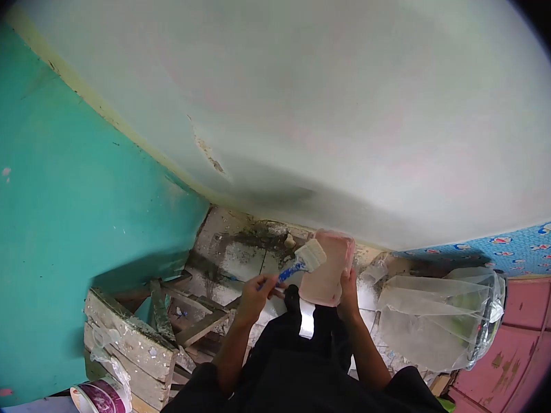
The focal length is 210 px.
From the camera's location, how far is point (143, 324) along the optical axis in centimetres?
51.5

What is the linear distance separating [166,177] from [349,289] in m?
0.913

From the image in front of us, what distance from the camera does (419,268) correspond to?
1.198 m

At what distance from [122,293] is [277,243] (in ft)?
3.378

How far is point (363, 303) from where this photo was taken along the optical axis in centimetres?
129.8

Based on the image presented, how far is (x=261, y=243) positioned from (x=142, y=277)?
816 mm

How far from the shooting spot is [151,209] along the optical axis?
35.01 inches

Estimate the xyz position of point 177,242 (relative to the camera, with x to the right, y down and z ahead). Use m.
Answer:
(-0.588, 0.213, 1.169)

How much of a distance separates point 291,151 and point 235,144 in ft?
0.491

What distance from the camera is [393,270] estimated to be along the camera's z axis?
1.332m

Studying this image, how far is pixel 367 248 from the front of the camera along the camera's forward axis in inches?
54.81

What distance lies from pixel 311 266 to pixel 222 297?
1151 millimetres

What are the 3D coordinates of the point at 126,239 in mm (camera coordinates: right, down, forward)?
(-669, 144, 776)

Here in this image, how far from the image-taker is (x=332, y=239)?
566 millimetres

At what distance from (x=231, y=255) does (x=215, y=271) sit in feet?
0.580

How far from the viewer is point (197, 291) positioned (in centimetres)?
140.1

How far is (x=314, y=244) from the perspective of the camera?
490mm

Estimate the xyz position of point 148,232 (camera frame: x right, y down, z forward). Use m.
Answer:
(-0.623, 0.122, 0.902)
